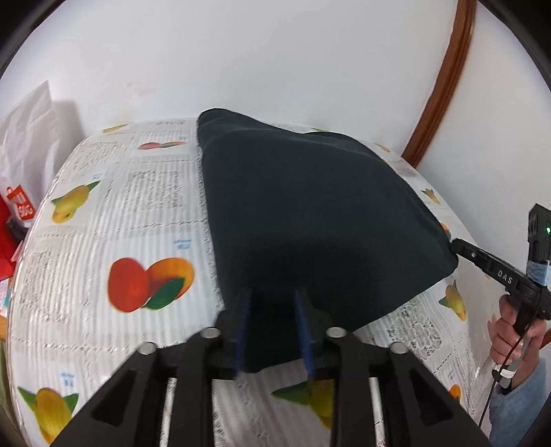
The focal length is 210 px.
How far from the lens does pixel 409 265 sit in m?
0.175

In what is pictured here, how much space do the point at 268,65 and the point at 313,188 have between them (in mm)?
352

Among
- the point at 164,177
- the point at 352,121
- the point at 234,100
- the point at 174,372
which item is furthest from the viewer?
the point at 352,121

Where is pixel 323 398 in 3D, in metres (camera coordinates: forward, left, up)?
(0.123, -0.038, -0.122)

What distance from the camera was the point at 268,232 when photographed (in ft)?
0.512

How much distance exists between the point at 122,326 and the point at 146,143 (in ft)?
0.959

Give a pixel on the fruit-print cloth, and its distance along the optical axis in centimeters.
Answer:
(103, 241), 15.9 centimeters

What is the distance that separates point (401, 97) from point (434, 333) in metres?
0.641

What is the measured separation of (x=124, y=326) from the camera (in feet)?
0.400

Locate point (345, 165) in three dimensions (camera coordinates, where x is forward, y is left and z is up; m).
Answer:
(0.227, -0.085, 0.086)

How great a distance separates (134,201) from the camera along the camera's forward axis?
0.660ft

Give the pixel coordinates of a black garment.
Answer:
(310,213)

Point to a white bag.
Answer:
[27,144]

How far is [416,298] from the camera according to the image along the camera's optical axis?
0.208 m

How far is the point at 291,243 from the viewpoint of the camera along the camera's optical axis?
15.5 centimetres

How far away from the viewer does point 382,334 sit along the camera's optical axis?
0.558 ft

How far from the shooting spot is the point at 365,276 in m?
0.158

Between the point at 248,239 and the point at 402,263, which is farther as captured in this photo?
the point at 402,263

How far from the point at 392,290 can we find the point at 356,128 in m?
0.538

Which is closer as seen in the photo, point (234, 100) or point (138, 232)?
point (138, 232)
